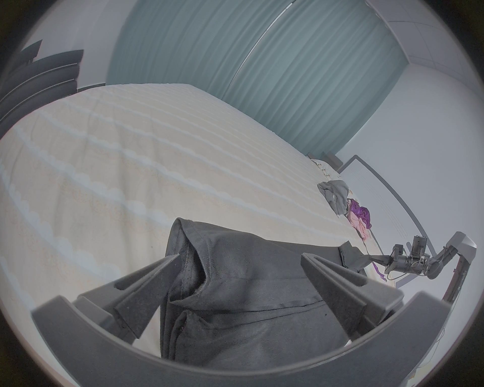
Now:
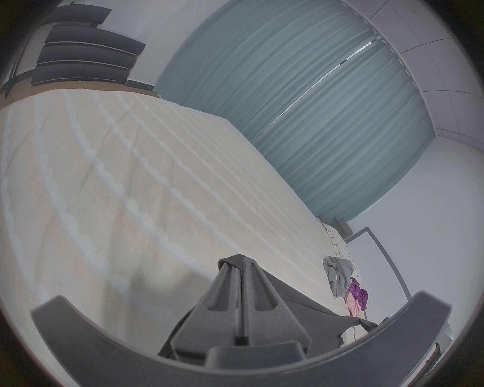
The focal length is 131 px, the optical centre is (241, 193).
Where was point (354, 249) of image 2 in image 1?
[348, 177]
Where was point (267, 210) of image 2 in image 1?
[250, 146]
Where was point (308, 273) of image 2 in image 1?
[304, 193]
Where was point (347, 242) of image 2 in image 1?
[339, 172]
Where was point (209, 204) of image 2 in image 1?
[195, 144]
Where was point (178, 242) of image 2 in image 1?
[176, 170]
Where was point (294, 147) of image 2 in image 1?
[264, 92]
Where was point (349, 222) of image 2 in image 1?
[337, 154]
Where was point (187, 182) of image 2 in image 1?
[169, 132]
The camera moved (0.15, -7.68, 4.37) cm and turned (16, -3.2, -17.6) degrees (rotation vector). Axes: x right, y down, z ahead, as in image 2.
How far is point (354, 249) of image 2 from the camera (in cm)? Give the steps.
Same point in image 1: (348, 177)
Lens distortion: too large to triangulate
Depth ≈ 114.1 cm
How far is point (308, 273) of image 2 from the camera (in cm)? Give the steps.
Same point in image 1: (304, 193)
Lens distortion: too large to triangulate
Depth ≈ 37.4 cm
